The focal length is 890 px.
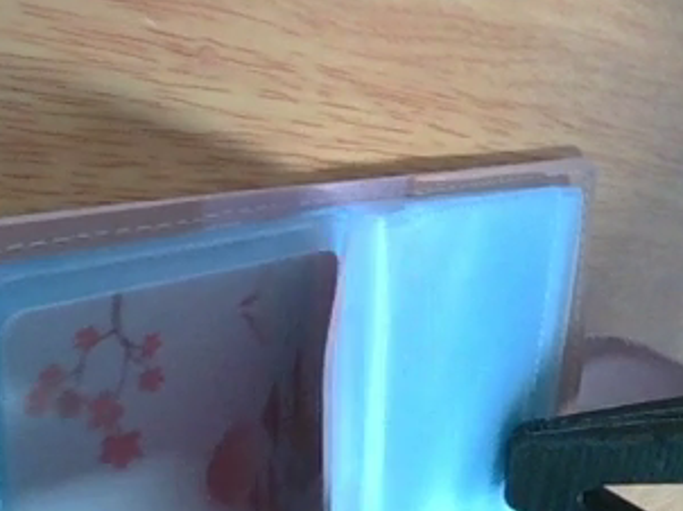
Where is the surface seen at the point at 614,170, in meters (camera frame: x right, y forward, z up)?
(0.062, 0.203, 0.019)

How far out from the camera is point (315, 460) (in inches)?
5.37

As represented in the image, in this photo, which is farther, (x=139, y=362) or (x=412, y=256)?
(x=412, y=256)

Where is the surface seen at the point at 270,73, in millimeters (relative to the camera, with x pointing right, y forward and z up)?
(-10, 130, 27)

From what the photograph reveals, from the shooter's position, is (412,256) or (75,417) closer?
(75,417)

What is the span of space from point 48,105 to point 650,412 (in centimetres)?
12.7

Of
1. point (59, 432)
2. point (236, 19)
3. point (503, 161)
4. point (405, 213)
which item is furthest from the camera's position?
point (503, 161)

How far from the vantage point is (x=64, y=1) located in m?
0.11

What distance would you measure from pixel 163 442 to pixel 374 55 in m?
0.07

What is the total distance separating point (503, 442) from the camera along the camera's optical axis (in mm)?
183

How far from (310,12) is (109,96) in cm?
3.6

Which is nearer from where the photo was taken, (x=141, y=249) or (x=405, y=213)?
(x=141, y=249)

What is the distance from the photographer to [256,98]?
0.13 metres

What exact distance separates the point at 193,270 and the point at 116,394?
0.060 ft

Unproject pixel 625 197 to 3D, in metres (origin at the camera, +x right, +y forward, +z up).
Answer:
(0.066, 0.209, 0.013)

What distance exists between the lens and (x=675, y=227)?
9.02 inches

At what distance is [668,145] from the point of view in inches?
8.61

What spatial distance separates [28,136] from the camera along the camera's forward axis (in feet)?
0.35

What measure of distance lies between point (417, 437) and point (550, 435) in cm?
3.0

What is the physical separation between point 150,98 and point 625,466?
0.11 metres

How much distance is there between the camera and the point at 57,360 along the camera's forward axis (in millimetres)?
101

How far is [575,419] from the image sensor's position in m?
0.18

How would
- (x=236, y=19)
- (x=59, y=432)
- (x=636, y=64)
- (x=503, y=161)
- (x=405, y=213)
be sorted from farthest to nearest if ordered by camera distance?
(x=636, y=64), (x=503, y=161), (x=405, y=213), (x=236, y=19), (x=59, y=432)
